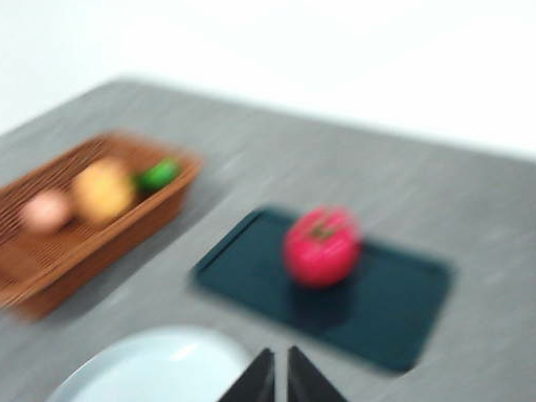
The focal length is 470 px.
1. To hold on to the part of the pale plate seen at (x=131, y=400) with a single half-width crop, which side should I cut away, left or right?
[A] right
[B] left
A
2. Seen from the camera, which direction should I sweep my arm to get from the egg seen at (x=47, y=211) over to the tomato seen at (x=322, y=243): left or right?
[A] left
[B] right
B
3. To retreat from the egg seen at (x=47, y=211), should a gripper at the image's centre head left or right in the picture?
[A] right
[B] left
A
